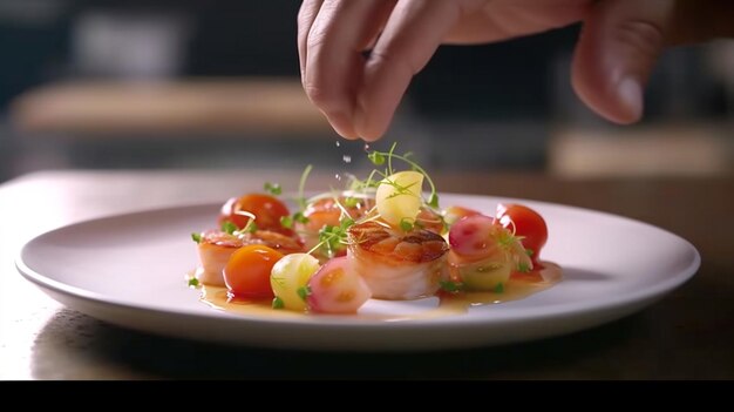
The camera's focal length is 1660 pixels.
The depth of the cherry tomato at (258, 209) is 29 inches.
The distance from the camera to the microgreen sprout at (389, 171) is 27 inches.
The plated food arrangement at (367, 248) lies at roughly 25 inches from the camera.
The distance from the camera to the point at (660, 350) is 22 inches.
Along the camera's viewing axis, the point at (590, 225) is 29 inches out.
In camera coordinates, the point at (599, 258) has a depth of 26 inches.
